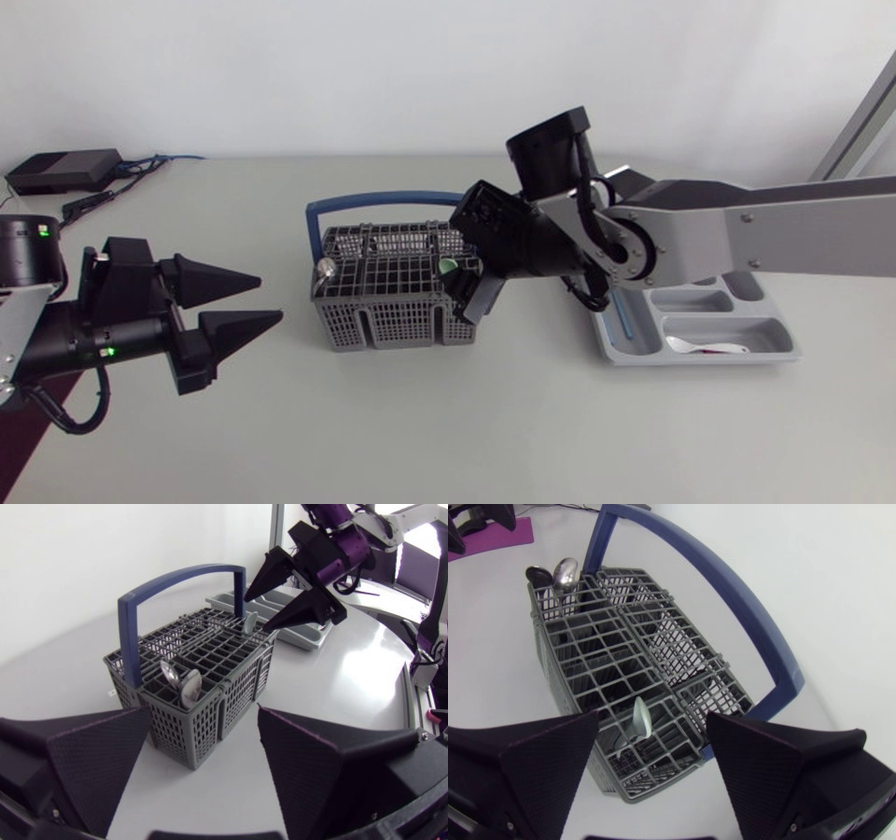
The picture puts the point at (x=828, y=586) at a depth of 41.6 cm.
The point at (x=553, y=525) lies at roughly 46.7 cm from the camera.
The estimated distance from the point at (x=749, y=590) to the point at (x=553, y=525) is 68.9 cm.
